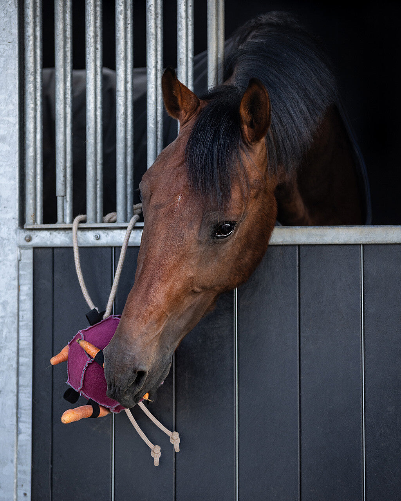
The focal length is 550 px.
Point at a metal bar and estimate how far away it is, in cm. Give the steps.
Location: (38, 111)
Endpoints: (38, 0), (38, 222)
Size in the image = 222 - 0 = 222 px
True size ≈ 59.6 cm
Distance from the camera = focal length * true size / size in the image = 550 * 59.6 / 222 = 147.7 cm
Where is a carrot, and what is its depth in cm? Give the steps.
Location: (82, 413)
Endpoints: (61, 417), (107, 409)
Size in the image = sqrt((107 - 61)^2 + (417 - 409)^2) = 47 px
True size ≈ 9.8 cm
Distance from the camera = focal length * true size / size in the image = 550 * 9.8 / 47 = 114.7 cm
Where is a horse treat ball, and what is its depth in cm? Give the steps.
Location: (95, 379)
Endpoints: (74, 336), (155, 464)
Size in the image = sqrt((155 - 74)^2 + (464 - 336)^2) = 151 px
True size ≈ 32.5 cm
Distance from the camera = focal length * true size / size in the image = 550 * 32.5 / 151 = 118.4 cm
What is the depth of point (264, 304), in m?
1.389
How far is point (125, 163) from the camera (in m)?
1.439
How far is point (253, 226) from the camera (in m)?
1.184
